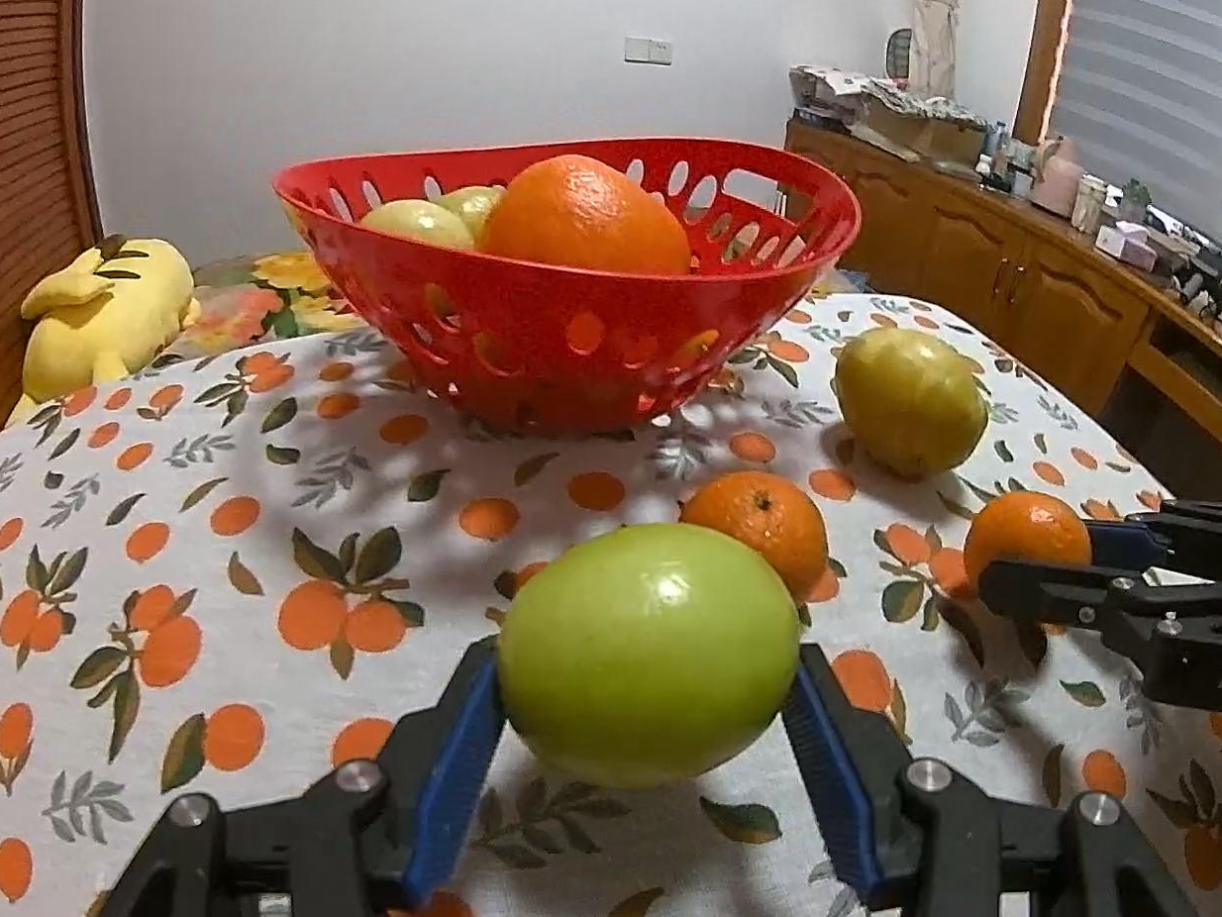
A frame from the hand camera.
From the viewpoint of this photo, the held orange is 16.8cm away.
Out of the orange-print tablecloth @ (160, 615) and the green apple, closest to the camera is the green apple.
The real-world width of the green apple is close to 5.6cm.
